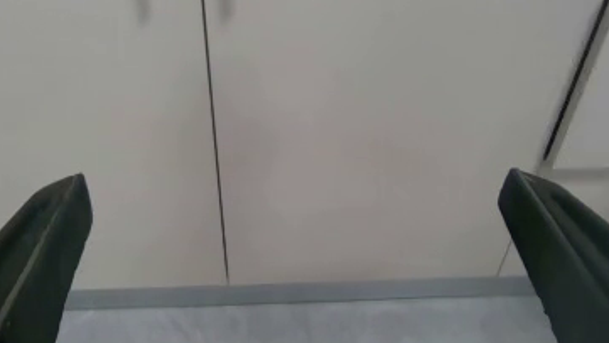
Q: What's the depth to point <150, 63>?
A: 59.8 cm
Q: Not the pixel distance, the real one: how far is point <564, 137> from point <127, 340>?
A: 70.6 cm
Q: Estimate the distance between the camera and point <493, 340>.
A: 91.1 cm
Q: I want the one farther from the camera, point <0, 198> or point <127, 340>.
A: point <127, 340>
Q: what is distance of point <400, 230> to the camera
A: 79.6 cm
Q: Compare point <46, 75> with point <564, 137>: which one is closer to the camera?
A: point <46, 75>
Q: How distant is point <150, 63> from point <400, 230>?
A: 41.6 cm
